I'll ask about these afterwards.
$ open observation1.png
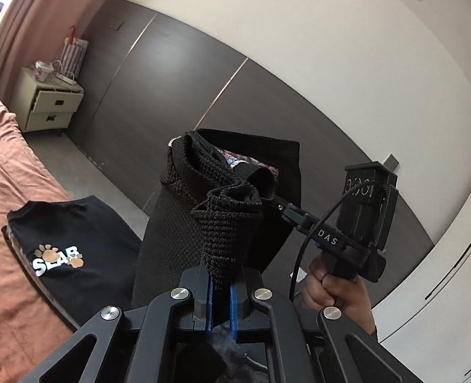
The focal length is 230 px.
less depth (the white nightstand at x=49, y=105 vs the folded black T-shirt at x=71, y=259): folded black T-shirt
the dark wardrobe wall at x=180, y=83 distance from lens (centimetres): 116.4
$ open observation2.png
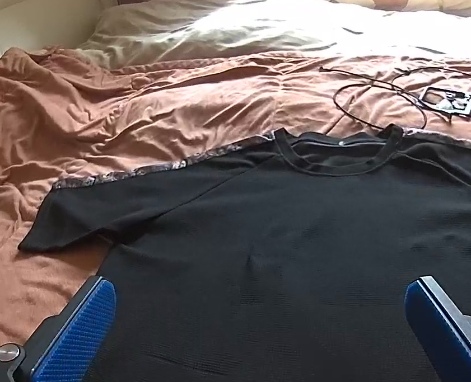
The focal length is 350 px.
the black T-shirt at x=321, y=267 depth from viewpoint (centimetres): 35.9
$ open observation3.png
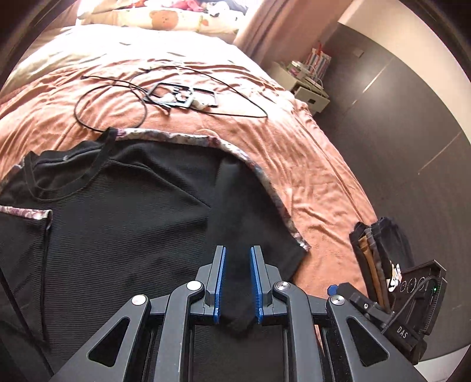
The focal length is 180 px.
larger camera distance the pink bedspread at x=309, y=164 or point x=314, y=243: pink bedspread at x=309, y=164
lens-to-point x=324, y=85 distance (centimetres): 118.9
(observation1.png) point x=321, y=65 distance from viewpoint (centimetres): 103.4
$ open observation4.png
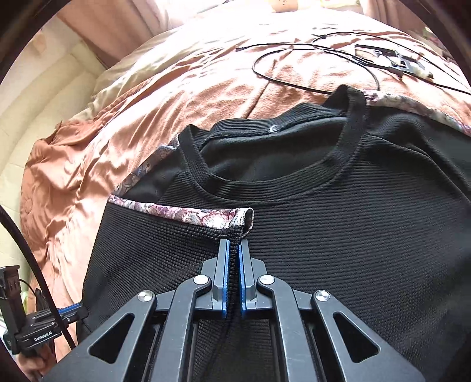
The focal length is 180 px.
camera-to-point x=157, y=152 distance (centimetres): 19.0
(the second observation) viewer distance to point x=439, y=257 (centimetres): 33.1
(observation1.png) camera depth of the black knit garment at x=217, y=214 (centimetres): 9.6
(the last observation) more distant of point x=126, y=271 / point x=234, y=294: point x=126, y=271
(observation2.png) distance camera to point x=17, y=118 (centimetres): 70.4
